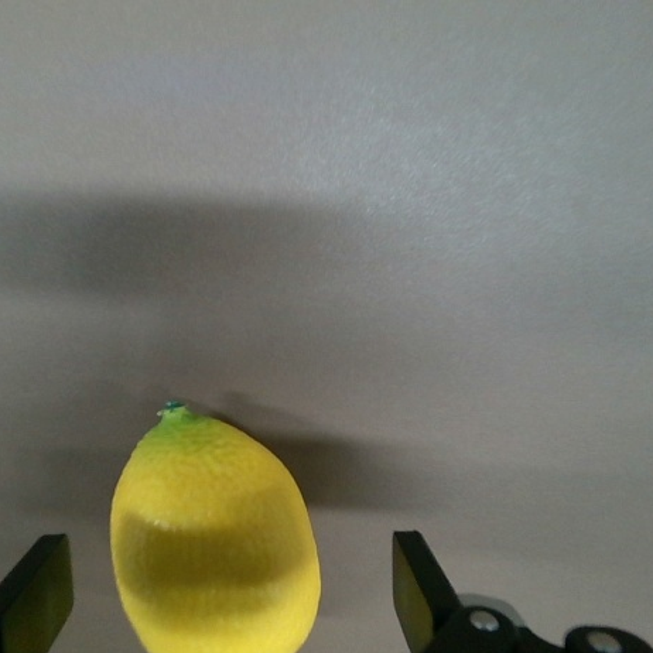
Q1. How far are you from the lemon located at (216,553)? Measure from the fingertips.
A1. 0.012 metres

